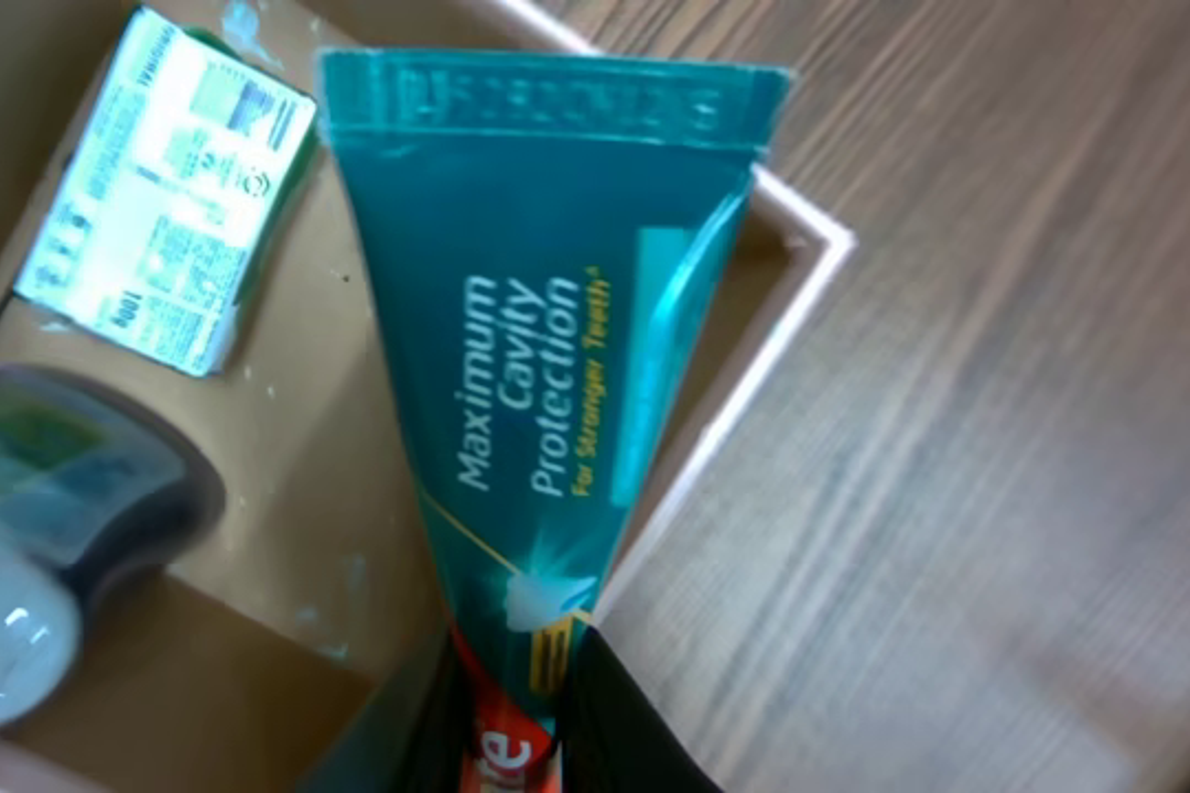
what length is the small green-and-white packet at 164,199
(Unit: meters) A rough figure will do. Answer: It's 0.09 m long.
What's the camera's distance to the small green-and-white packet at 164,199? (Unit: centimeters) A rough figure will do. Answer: That's 20 cm.
